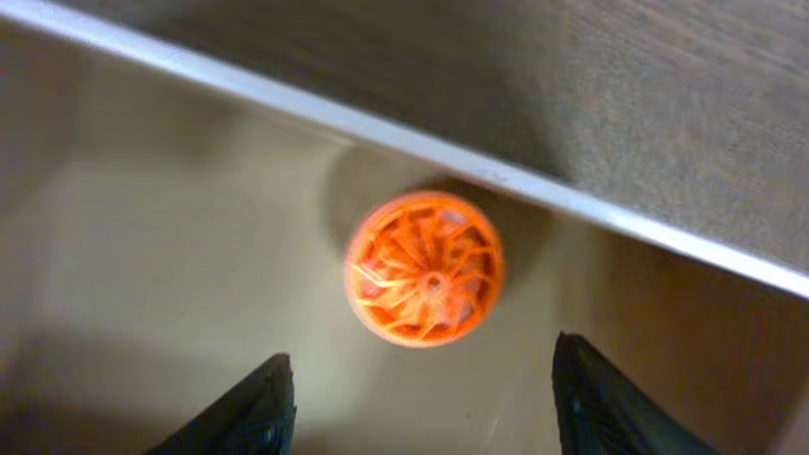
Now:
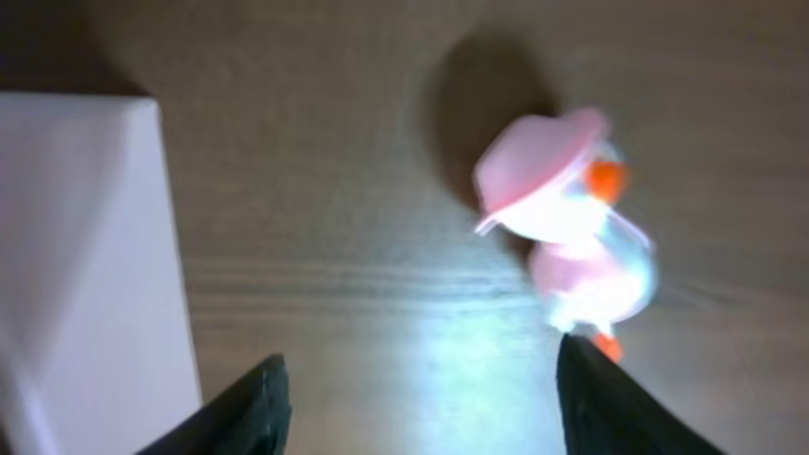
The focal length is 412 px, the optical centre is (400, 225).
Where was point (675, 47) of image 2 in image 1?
out of view
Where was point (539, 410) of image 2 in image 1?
out of view
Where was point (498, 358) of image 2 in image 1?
out of view
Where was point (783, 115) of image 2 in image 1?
out of view
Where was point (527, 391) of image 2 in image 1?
out of view
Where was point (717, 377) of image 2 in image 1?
out of view
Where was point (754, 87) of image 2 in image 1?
out of view
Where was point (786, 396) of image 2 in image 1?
out of view
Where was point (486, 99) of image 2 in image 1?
out of view
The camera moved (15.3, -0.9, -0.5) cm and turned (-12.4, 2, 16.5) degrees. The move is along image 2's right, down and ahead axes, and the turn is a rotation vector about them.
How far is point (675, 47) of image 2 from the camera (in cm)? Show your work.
In image 1: out of view, so can't triangulate
Estimated depth ≈ 19.7 cm
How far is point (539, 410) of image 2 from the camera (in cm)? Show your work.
In image 1: out of view, so can't triangulate
Estimated depth ≈ 26.6 cm
